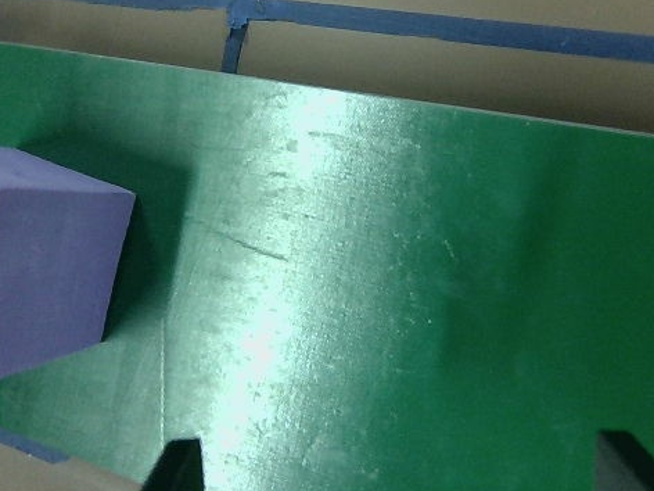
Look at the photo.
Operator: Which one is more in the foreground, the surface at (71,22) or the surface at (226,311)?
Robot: The surface at (226,311)
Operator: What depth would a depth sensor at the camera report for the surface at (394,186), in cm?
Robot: 20.0 cm
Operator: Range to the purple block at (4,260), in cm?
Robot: 20.1 cm
